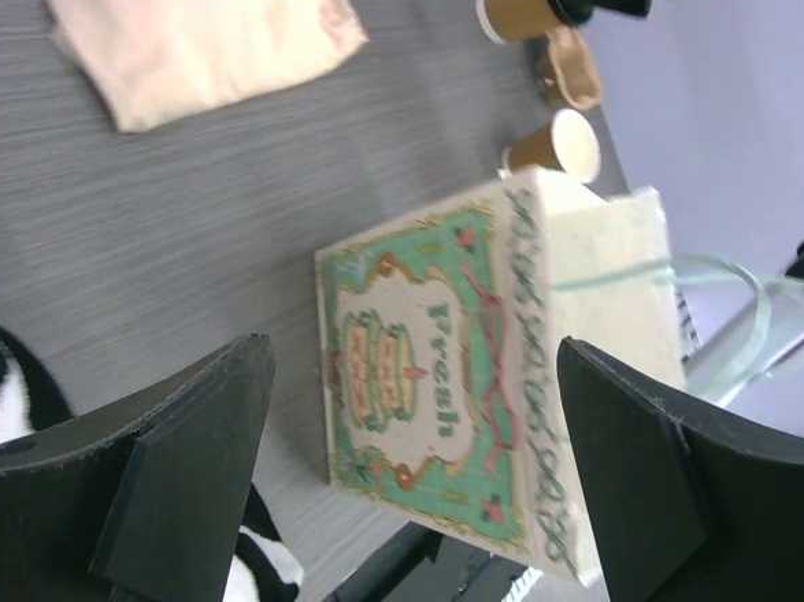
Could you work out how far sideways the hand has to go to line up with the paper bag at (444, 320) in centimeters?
For the paper bag at (444, 320): 1.6 cm right.
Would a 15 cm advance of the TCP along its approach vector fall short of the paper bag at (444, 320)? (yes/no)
No.
